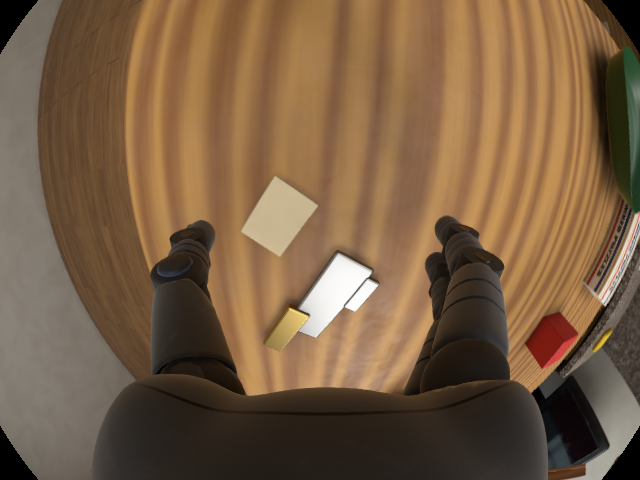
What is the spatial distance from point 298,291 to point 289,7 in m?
0.31

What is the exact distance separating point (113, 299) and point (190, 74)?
8.793 ft

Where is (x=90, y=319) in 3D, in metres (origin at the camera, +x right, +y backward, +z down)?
(-3.365, -1.862, 1.166)

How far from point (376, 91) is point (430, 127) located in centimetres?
6.1

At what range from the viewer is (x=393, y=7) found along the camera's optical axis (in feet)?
0.40

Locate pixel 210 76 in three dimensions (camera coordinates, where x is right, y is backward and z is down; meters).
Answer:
(-0.106, -0.156, -0.158)

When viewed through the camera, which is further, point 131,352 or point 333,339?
point 131,352

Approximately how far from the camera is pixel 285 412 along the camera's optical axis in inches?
1.02

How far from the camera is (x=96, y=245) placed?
1.33 meters

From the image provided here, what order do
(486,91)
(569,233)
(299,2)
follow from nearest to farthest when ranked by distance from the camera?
(299,2)
(486,91)
(569,233)

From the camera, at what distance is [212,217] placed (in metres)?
0.22

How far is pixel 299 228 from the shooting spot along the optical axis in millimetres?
219

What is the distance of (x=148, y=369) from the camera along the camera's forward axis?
2214 mm

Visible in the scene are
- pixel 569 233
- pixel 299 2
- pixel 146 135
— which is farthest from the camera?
pixel 569 233

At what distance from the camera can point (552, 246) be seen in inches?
8.83

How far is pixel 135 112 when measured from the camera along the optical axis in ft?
0.54

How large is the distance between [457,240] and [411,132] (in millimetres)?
124

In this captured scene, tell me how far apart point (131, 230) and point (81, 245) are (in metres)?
1.04

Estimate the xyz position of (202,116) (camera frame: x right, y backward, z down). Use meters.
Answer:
(-0.115, -0.174, -0.121)

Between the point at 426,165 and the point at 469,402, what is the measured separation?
209 mm

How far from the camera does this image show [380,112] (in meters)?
0.17

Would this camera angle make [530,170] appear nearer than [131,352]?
Yes

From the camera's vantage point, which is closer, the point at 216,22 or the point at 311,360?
the point at 216,22
